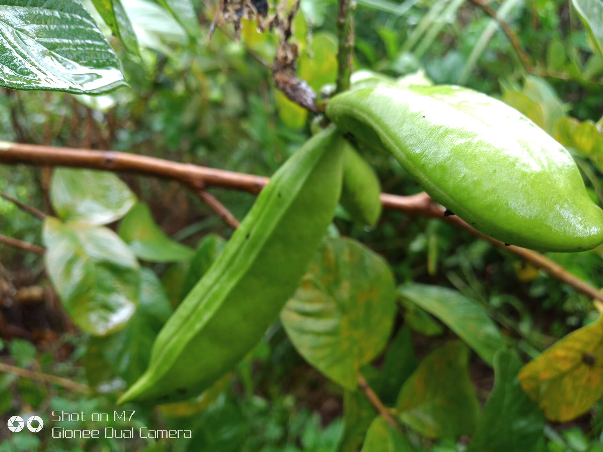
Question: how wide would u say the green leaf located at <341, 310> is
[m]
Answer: Probably around 0.057 meters.

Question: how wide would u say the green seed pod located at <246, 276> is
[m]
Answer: Probably around 0.033 meters.

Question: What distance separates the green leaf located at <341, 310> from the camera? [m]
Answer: The green leaf located at <341, 310> sits about 0.241 meters away.

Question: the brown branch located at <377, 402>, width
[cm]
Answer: I'd put it at 0.6 centimeters.

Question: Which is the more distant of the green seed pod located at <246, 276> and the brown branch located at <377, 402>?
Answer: The brown branch lies farther out.

